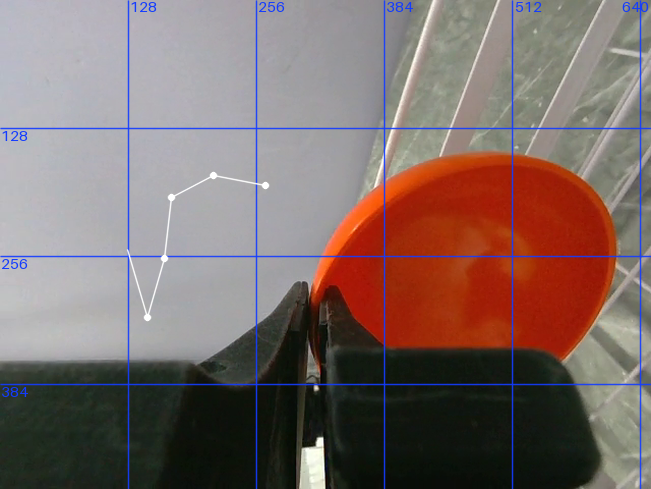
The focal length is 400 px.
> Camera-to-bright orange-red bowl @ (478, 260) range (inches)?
6.9 inches.
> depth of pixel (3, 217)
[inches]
23.9 inches.
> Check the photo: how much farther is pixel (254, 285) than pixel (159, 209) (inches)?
5.1 inches.
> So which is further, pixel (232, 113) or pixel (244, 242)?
Pixel (244, 242).
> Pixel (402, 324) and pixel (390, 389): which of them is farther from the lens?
Pixel (402, 324).
